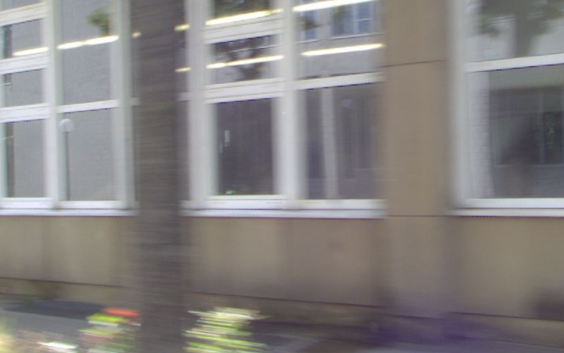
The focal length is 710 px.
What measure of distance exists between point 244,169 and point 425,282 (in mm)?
9606

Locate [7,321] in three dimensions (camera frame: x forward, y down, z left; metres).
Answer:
(7.51, 1.46, 2.86)

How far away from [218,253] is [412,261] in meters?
2.36

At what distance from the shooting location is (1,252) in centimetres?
946

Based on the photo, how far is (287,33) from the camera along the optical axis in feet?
23.5

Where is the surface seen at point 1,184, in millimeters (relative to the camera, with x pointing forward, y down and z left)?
(9722, 106, 3777)

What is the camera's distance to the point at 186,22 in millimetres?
3410

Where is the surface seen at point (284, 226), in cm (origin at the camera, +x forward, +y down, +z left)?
(705, 48, -2)

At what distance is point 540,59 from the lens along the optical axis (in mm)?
5849

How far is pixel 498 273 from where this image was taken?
586 cm

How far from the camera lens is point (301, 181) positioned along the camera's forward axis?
7.14 metres

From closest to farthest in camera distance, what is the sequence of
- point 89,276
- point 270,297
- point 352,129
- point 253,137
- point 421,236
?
point 421,236
point 270,297
point 89,276
point 352,129
point 253,137

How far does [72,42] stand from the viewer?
406 inches

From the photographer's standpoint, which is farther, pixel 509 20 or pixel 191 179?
pixel 509 20

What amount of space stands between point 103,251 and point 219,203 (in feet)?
5.68

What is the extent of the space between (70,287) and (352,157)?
6705 mm

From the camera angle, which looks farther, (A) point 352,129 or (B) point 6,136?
(A) point 352,129

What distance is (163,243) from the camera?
10.9 feet

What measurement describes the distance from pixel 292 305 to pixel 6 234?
442cm

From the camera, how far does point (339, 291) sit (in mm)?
6686

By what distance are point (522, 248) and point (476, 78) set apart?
1515 mm

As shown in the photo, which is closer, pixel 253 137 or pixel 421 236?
pixel 421 236

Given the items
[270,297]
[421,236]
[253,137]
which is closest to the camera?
[421,236]
